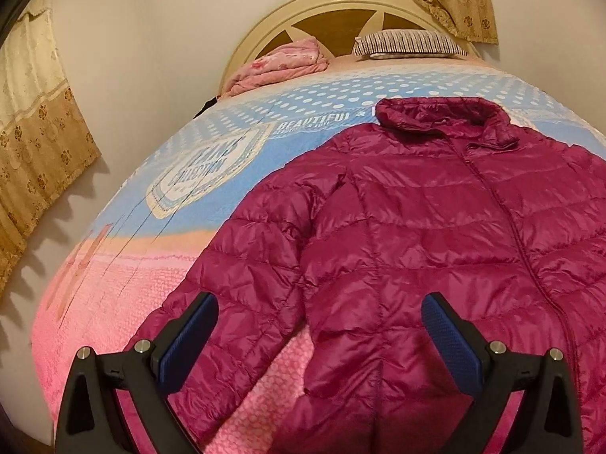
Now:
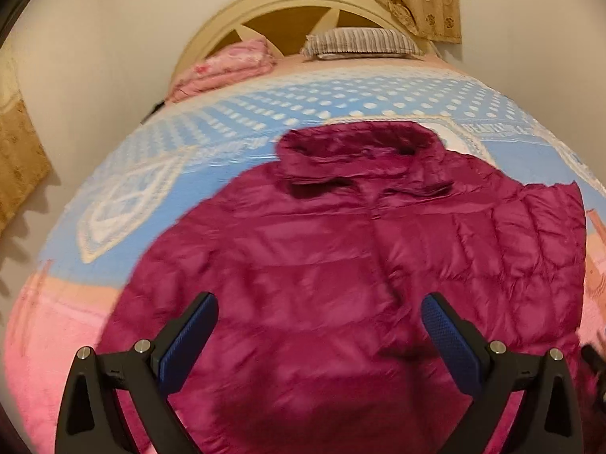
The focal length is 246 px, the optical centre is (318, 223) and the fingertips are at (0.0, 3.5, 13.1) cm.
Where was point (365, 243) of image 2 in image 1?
[467, 175]
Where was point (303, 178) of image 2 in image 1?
[411, 126]
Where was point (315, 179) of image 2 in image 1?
[420, 127]
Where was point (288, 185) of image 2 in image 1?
[395, 134]
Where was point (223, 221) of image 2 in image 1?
[342, 158]
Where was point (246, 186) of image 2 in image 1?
[353, 137]
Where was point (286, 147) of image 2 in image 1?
[386, 107]
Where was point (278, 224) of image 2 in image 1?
[394, 160]
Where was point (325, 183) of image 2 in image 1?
[426, 133]
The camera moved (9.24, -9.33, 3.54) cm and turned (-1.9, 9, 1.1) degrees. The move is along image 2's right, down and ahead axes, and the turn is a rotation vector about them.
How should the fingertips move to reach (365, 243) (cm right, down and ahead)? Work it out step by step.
Match in image 1: (467, 175)
Lens distortion: too large to triangulate
Estimated depth ≈ 25.1 cm
Right of the camera = (x − centre x) × depth / focal length = (365 − 318) × 25.1 / 246 = 4.8 cm
Down from the camera = (y − centre y) × depth / focal length = (243 − 223) × 25.1 / 246 = 2.0 cm
From the fingertips = (right, down, depth) − fingertips = (4.8, 2.0, 25.1) − (0.0, 3.5, 13.1) = (4.8, -1.5, 12.0) cm
Between the fingers? no
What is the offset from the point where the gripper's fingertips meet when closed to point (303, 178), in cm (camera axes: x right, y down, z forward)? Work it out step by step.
Match in image 1: (411, 126)
Lens distortion: too large to triangulate
Estimated depth ≈ 28.2 cm
Right of the camera = (x − centre x) × depth / focal length = (303 − 318) × 28.2 / 246 = -1.7 cm
Down from the camera = (y − centre y) × depth / focal length = (178 − 223) × 28.2 / 246 = -5.2 cm
From the fingertips = (right, down, depth) − fingertips = (-1.7, -5.2, 28.2) − (0.0, 3.5, 13.1) = (-1.7, -8.7, 15.1) cm
Between the fingers? no
